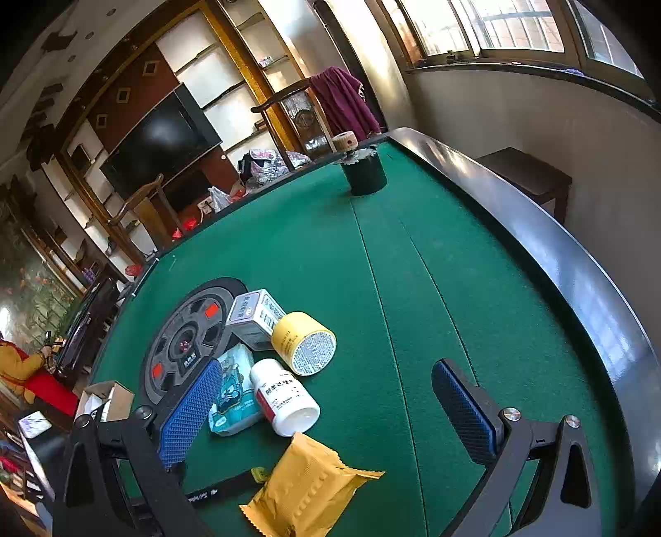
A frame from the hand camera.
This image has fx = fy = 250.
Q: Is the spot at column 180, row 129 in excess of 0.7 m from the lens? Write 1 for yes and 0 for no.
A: 1
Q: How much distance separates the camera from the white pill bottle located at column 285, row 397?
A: about 0.153 m
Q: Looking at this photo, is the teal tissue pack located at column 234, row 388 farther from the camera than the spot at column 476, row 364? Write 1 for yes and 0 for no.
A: 1
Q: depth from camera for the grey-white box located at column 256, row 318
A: about 0.200 m
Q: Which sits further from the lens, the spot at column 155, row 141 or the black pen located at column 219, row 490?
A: the spot at column 155, row 141
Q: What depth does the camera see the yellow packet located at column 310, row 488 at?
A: about 0.109 m
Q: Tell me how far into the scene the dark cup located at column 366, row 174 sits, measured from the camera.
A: about 0.336 m
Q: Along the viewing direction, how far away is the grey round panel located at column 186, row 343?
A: about 0.301 m
